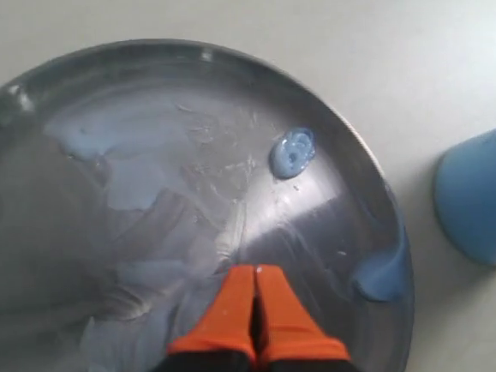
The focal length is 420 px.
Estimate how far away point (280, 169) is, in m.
0.25
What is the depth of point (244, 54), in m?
0.25
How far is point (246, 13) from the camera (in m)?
0.27
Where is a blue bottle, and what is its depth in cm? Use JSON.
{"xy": [482, 175], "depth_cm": 24.5}
